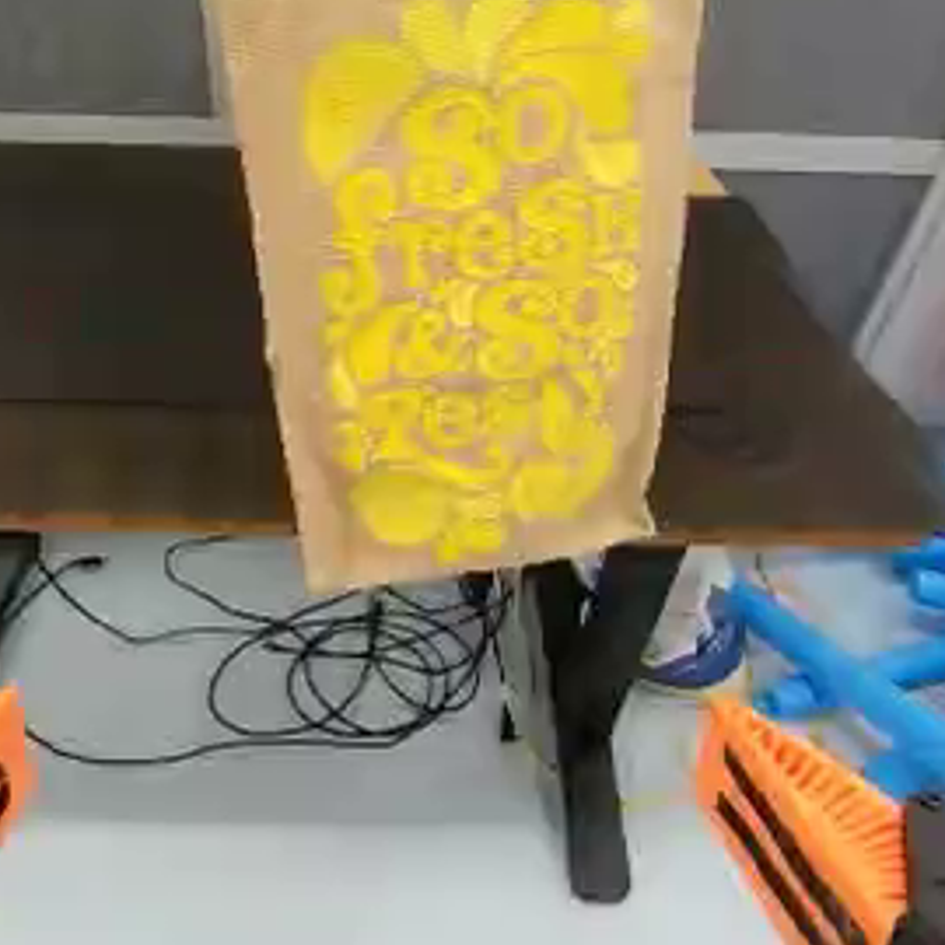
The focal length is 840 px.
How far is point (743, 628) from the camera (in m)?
1.235
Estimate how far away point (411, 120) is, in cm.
37.4
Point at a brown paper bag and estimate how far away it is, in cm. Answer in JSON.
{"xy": [460, 40], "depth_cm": 35.9}
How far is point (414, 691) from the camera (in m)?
1.241
